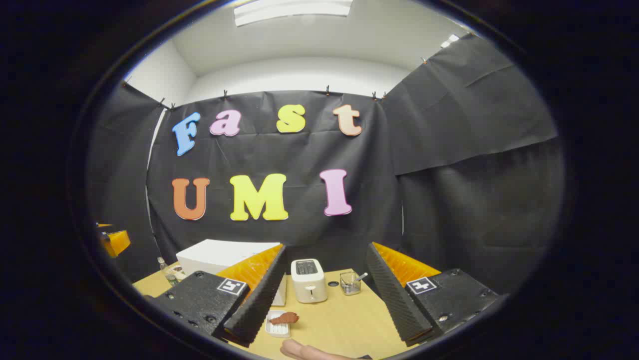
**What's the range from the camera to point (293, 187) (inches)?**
roughly 37.2 inches

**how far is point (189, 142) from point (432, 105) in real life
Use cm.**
roughly 156.2 centimeters

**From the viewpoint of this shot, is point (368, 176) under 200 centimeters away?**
yes

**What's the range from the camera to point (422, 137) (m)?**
roughly 0.762 meters

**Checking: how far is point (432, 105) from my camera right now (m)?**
roughly 0.632 meters

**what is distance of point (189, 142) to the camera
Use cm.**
roughly 81.0 centimeters

